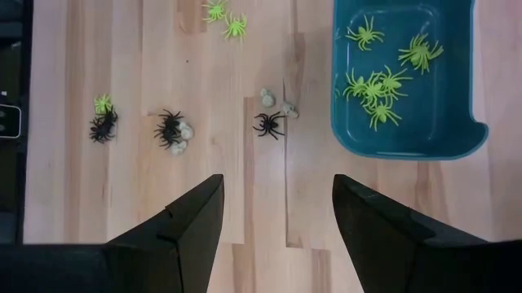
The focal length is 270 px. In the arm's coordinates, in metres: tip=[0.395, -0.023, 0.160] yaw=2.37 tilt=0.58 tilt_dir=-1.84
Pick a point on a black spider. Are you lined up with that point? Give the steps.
Black spider: pixel (169, 133)
Spot straight below the gripper: (319, 185)
Error right in the picture: about -0.164 m
Error up in the picture: about 0.058 m
Picture right, in the arm's axes = (cos(yaw), sin(yaw)) = (cos(2.37), sin(2.37)) = (-0.717, 0.697)
Picture up, in the arm's axes = (-sin(yaw), cos(yaw)) = (-0.697, -0.717)
Move = error right * picture right + error up * picture up = -0.164 * (-0.717, 0.697) + 0.058 * (-0.697, -0.717) = (0.077, -0.156) m
Goal = tip + move = (0.395, -0.023) + (0.077, -0.156) = (0.472, -0.179) m
Length of the move = sqrt(0.077^2 + (-0.156)^2) = 0.174 m
Lined up (within 0.02 m)? 0.174 >= 0.02, so no
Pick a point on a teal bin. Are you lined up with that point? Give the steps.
Teal bin: pixel (439, 133)
Spot straight below the gripper: (319, 185)
Error right in the picture: about 0.102 m
Error up in the picture: about 0.044 m
Picture right, in the arm's axes = (cos(yaw), sin(yaw)) = (cos(2.37), sin(2.37)) = (-0.717, 0.697)
Picture up, in the arm's axes = (-sin(yaw), cos(yaw)) = (-0.697, -0.717)
Move = error right * picture right + error up * picture up = 0.102 * (-0.717, 0.697) + 0.044 * (-0.697, -0.717) = (-0.104, 0.040) m
Goal = tip + move = (0.395, -0.023) + (-0.104, 0.040) = (0.291, 0.017) m
Length of the move = sqrt((-0.104)^2 + 0.040^2) = 0.111 m
Lined up (within 0.02 m)? 0.111 >= 0.02, so no
